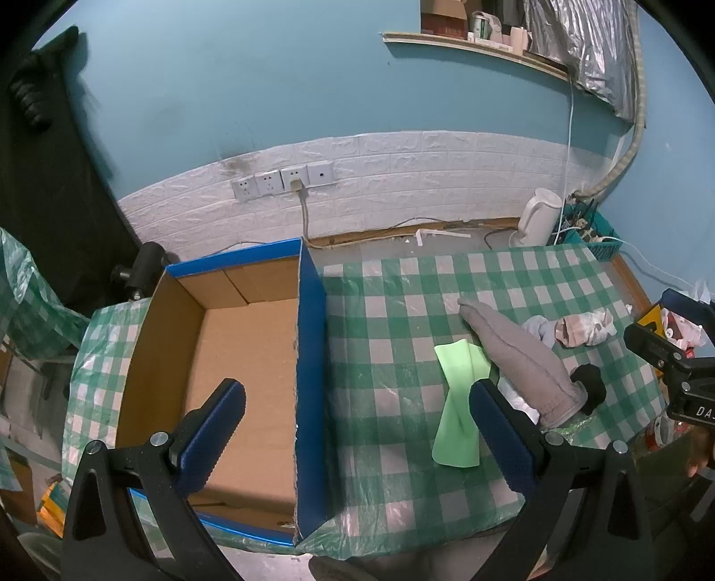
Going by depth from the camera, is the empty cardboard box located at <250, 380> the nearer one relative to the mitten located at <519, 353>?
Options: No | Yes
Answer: No
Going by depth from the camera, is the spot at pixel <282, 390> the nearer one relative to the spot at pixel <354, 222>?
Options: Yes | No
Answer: Yes
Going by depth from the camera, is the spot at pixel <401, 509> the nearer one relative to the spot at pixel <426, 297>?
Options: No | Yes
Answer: Yes
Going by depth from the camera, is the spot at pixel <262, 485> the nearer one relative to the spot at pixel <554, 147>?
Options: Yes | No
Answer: Yes
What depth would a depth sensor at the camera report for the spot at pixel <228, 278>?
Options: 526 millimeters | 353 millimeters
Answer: 353 millimeters
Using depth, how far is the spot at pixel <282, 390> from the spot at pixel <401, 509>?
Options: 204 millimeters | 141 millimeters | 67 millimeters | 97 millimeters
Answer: 204 millimeters
